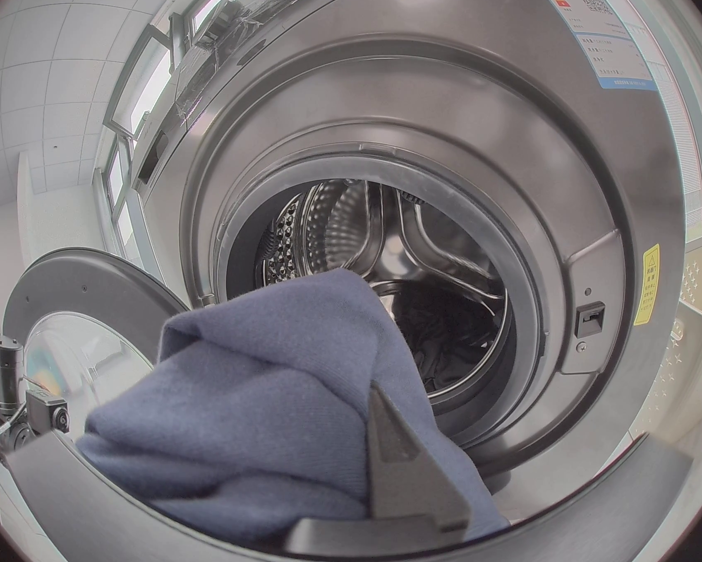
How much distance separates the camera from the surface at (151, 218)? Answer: About 25.7 centimeters.
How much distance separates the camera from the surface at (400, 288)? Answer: About 45.2 centimeters.
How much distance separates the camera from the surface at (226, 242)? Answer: About 19.8 centimeters.
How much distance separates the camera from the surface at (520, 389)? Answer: About 13.2 centimeters.
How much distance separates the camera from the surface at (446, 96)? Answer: About 8.9 centimeters.
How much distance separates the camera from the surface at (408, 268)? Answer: About 42.8 centimeters.
